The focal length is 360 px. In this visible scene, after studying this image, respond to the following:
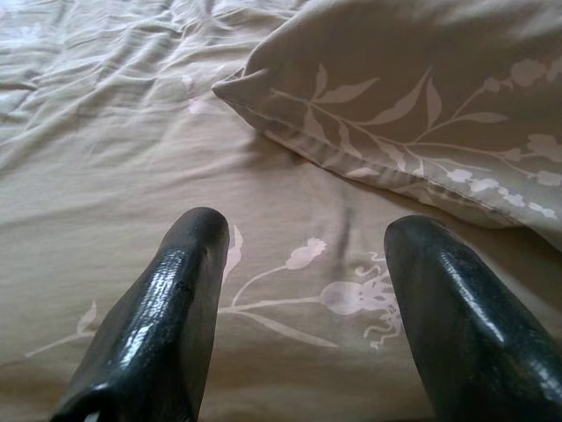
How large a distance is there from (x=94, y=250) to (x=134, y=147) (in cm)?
10.7

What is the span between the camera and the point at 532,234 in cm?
23.2

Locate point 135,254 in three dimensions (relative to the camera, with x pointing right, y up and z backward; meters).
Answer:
(-0.112, -0.031, -0.264)

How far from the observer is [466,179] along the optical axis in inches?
9.47

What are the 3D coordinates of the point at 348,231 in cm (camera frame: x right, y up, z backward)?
(4.7, -1.4, -26.4)

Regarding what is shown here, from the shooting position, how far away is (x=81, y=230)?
0.278 metres

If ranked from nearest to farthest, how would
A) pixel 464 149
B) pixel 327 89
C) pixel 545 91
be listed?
pixel 545 91 < pixel 464 149 < pixel 327 89

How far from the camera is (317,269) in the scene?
24.9cm

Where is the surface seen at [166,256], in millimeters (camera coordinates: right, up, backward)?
(-25, -9, -73)

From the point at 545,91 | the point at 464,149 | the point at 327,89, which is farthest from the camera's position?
the point at 327,89

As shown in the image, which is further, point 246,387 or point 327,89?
point 327,89

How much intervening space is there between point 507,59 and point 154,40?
1.248ft

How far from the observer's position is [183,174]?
0.998 feet

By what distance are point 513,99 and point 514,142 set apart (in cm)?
2.8

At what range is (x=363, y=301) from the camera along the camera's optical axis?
23.5 cm

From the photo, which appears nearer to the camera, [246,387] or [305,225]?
[246,387]

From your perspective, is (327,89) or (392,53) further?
(327,89)

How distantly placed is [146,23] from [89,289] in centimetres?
35.9

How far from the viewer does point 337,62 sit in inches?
11.28

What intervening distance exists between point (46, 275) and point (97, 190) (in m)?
0.079

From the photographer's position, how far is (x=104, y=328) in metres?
0.062

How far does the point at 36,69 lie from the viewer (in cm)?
40.5

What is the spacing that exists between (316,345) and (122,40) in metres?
0.419
